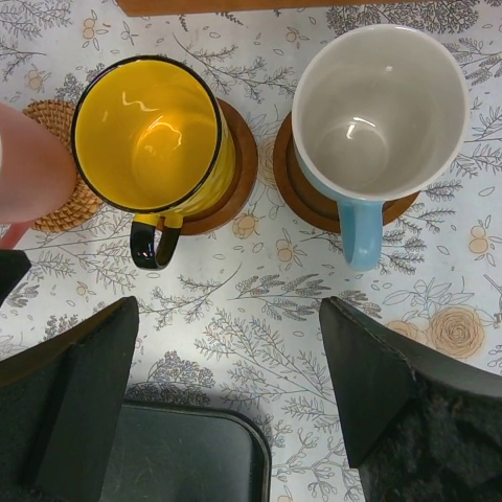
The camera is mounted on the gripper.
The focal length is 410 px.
Which side of the image, left or right, is nearer to the blue cup @ (381, 101)? right
Relative to the woven coaster @ (53, 114), is steering to the right a move toward or away from it? away from
